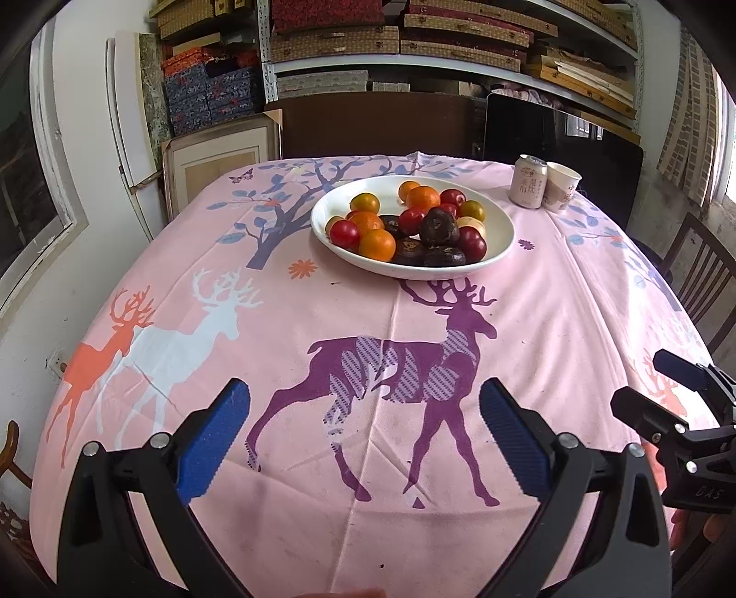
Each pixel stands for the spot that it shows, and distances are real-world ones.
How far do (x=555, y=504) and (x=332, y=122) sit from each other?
126.4cm

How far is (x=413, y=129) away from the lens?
1.003 m

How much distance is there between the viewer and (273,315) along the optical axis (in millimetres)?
261

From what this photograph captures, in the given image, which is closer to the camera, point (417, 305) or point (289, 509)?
point (289, 509)

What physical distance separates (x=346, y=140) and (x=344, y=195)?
33.16 inches

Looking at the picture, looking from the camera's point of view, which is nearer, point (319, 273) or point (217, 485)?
point (217, 485)

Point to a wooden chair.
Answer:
(704, 275)

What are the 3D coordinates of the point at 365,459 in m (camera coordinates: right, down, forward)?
(0.001, 0.104, 0.168)

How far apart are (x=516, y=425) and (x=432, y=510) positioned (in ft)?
0.356

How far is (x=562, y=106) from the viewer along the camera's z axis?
2.924 ft

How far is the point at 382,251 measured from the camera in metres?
0.260

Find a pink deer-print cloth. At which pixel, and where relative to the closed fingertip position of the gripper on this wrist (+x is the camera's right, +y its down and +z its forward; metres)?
(368, 331), offset (0.004, -0.010, 0.115)

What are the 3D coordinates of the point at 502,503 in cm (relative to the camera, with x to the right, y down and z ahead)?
(9.1, 13.2, 13.5)

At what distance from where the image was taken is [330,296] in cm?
27.6

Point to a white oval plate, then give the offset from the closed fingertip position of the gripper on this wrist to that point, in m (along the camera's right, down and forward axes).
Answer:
(498, 215), offset (0.184, -0.153, 0.211)

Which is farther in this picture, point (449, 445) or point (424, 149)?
point (424, 149)

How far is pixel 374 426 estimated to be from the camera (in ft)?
0.608

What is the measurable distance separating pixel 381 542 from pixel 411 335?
6.60 inches

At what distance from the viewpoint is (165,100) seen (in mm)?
908

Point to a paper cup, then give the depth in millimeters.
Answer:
(560,186), 382 millimeters

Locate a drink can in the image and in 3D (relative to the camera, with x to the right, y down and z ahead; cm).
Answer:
[527, 181], at (28.3, -21.1, 39.8)

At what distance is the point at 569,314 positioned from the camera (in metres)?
0.249
